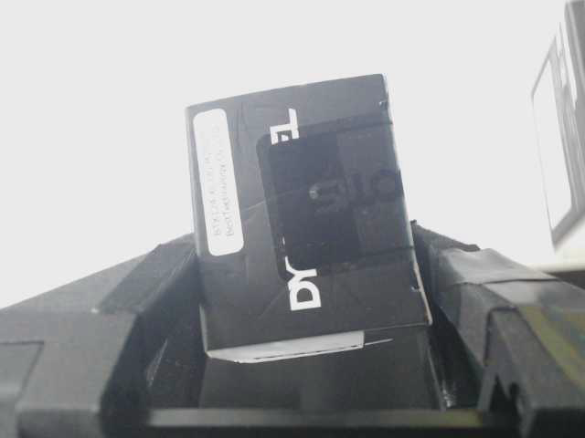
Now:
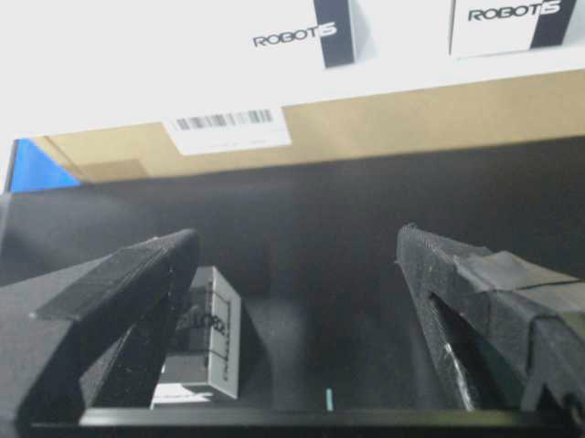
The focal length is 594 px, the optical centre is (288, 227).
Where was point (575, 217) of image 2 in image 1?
out of view
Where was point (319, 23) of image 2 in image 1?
hidden
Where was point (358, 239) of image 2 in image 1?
[403, 391]
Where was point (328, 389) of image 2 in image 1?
out of view
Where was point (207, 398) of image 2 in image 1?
out of view
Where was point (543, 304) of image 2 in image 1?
on the gripper
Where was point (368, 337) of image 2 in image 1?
out of view
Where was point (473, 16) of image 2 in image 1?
out of view
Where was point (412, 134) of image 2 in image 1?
hidden
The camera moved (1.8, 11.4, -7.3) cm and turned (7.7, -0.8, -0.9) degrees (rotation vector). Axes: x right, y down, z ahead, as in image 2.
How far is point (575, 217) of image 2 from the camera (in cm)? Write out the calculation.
Same point in image 1: out of view, so can't triangulate
Estimated depth ≈ 33.6 cm
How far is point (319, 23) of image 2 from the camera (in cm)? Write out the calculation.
Same point in image 1: hidden, so can't triangulate
Estimated depth ≈ 24.3 cm
